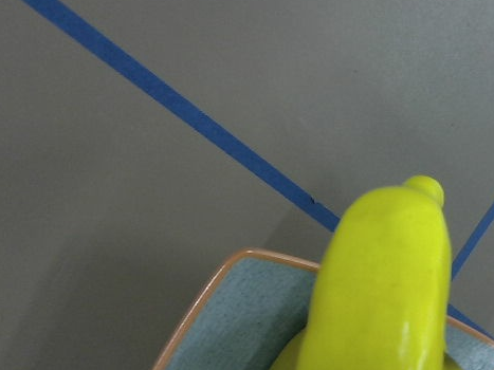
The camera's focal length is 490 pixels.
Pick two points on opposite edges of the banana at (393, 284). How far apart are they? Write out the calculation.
Physical size ~ 3.6 cm
Edges: (316, 279), (447, 289)
Size in pixels = sqrt((447 - 316)**2 + (289 - 279)**2) = 131 px
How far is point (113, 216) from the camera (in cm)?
25.4
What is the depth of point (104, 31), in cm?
23.8
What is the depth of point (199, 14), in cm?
25.6
